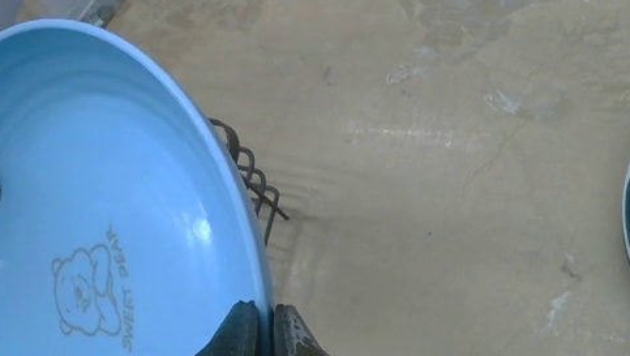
Report the depth value at the point at [526, 77]. Answer in m. Format: JSON
Answer: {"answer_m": 0.382}
between the point at [601, 344] and the point at [448, 20] which is further from camera
Format: JSON
Answer: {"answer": "point at [448, 20]"}
Which has the larger depth value, the point at [573, 89] or the point at [377, 38]? Format: JSON
Answer: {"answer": "point at [377, 38]"}
